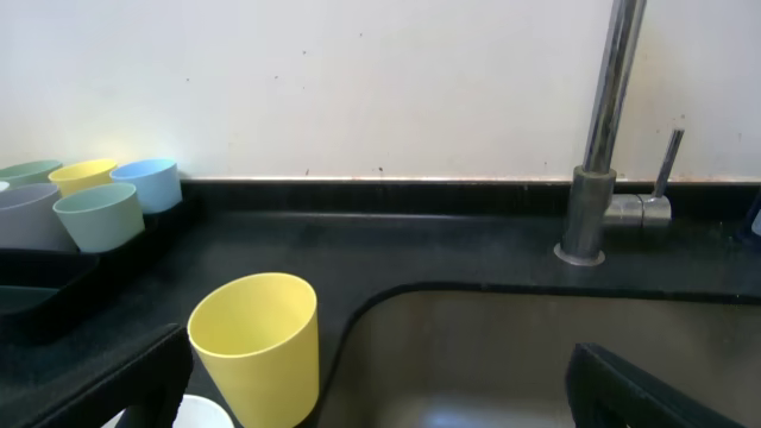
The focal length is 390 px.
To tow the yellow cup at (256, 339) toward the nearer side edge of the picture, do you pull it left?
Yes

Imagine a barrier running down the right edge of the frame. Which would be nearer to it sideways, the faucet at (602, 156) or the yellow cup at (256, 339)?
The faucet

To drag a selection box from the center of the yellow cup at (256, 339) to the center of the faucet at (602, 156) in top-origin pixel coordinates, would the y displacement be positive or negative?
Negative

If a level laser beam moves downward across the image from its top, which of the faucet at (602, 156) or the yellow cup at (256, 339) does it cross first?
The faucet

